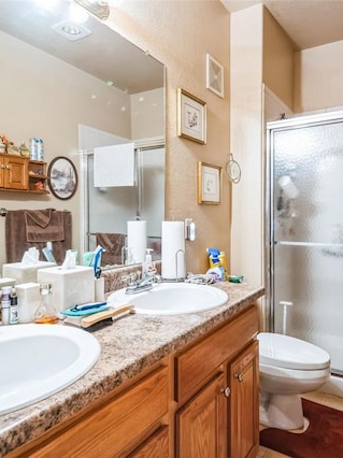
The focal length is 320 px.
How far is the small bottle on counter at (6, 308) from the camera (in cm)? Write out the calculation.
Endpoints: (6, 286), (5, 325)
Actual size ~ 11.0 cm
Apparent size = sqrt((6 - 5)**2 + (325 - 286)**2) = 39 px
Depth = focal length * actual size / apparent size = 320 * 11.0 / 39 = 90.3 cm
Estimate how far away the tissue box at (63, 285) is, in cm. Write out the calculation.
Endpoints: (37, 280), (95, 280)
Actual size ~ 18.7 cm
Apparent size = 95 - 37 = 58 px
Depth = focal length * actual size / apparent size = 320 * 18.7 / 58 = 103.2 cm
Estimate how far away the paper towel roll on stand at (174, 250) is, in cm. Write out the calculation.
Endpoints: (173, 221), (173, 280)
Actual size ~ 29.1 cm
Apparent size = 280 - 221 = 59 px
Depth = focal length * actual size / apparent size = 320 * 29.1 / 59 = 157.8 cm
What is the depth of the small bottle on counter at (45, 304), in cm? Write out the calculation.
Endpoints: (46, 283), (46, 324)
Actual size ~ 12.4 cm
Apparent size = 324 - 283 = 41 px
Depth = focal length * actual size / apparent size = 320 * 12.4 / 41 = 96.8 cm
